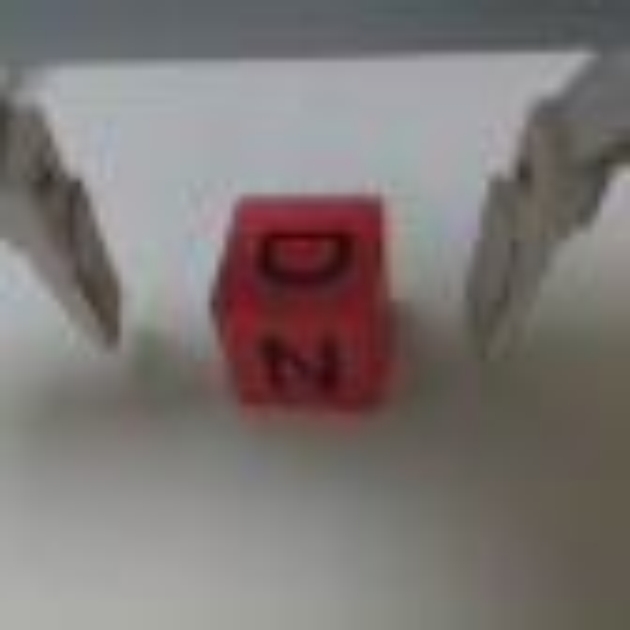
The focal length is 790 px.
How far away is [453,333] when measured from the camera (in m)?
0.197

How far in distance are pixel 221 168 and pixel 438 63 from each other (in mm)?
85

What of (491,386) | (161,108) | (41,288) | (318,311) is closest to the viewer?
(318,311)

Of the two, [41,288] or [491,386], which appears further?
[41,288]

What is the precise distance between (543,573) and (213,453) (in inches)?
2.97

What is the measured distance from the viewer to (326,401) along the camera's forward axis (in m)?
0.184

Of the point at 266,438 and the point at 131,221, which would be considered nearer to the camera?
the point at 266,438

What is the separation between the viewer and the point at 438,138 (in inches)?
9.58

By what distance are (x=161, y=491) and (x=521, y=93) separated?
16.7 centimetres

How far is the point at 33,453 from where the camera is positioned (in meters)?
0.186

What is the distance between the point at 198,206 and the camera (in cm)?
23.4

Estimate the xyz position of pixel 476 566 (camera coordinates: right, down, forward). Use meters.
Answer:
(0.031, 0.051, 0.160)

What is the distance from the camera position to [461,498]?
0.170 metres

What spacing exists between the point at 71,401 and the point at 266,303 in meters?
0.064

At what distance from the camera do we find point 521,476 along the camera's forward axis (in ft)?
0.564

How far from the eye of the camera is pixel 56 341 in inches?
8.12

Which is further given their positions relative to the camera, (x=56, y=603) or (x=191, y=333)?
(x=191, y=333)

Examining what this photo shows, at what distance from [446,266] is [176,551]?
10.0 centimetres

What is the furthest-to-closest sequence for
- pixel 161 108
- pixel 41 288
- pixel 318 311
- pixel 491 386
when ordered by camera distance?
pixel 161 108 → pixel 41 288 → pixel 491 386 → pixel 318 311

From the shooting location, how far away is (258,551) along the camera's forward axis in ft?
0.544

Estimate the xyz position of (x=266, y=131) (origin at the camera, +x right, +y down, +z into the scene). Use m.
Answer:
(-0.018, -0.059, 0.253)

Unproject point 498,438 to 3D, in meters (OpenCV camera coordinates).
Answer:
(0.040, 0.028, 0.178)

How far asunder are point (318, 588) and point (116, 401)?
69 mm
